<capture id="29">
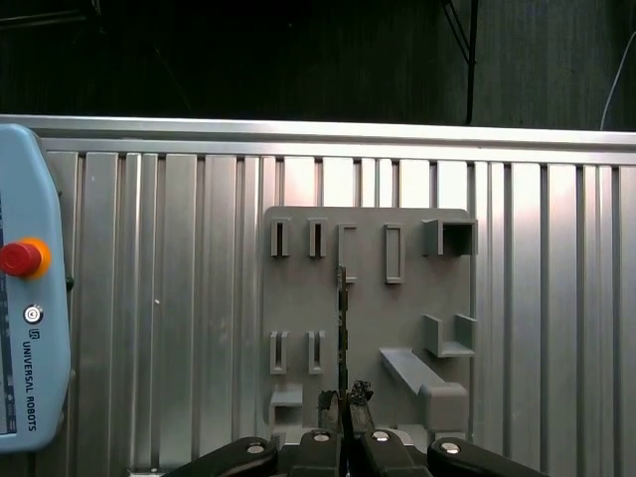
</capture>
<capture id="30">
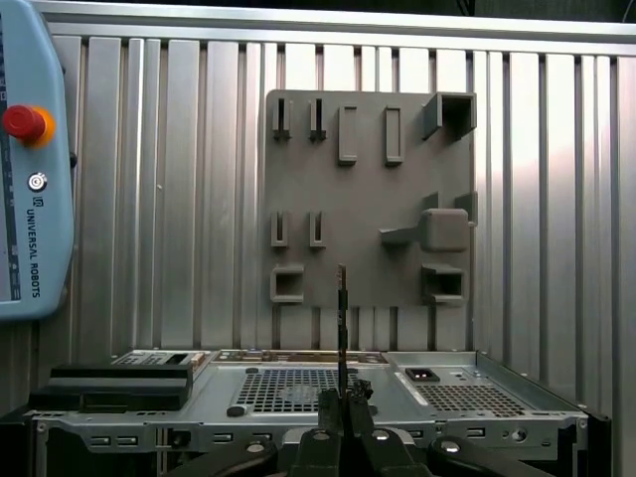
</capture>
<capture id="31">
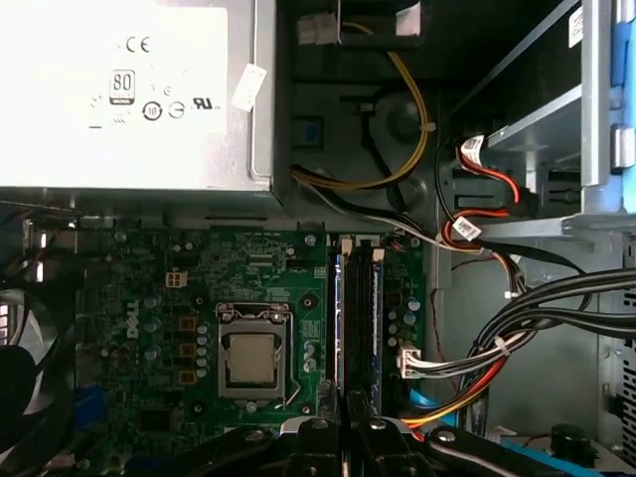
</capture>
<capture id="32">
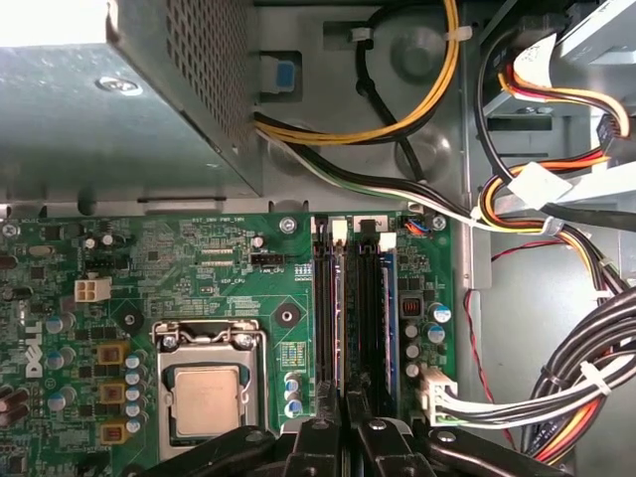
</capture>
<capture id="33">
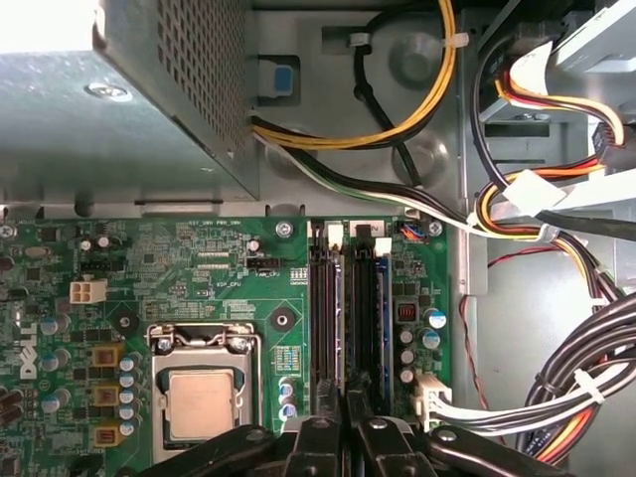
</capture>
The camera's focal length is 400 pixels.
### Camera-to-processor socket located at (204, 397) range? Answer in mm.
Somewhere near 181 millimeters.

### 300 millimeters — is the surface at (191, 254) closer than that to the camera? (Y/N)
Y

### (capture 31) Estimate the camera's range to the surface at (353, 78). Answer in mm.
Depth: 274 millimeters.

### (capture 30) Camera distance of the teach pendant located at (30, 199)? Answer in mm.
Estimated at 348 millimeters.

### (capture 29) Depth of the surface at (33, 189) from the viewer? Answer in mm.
Approximately 345 millimeters.

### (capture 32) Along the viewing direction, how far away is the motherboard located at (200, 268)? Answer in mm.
188 millimeters from the camera.

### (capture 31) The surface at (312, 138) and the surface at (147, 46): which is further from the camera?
It's the surface at (312, 138).

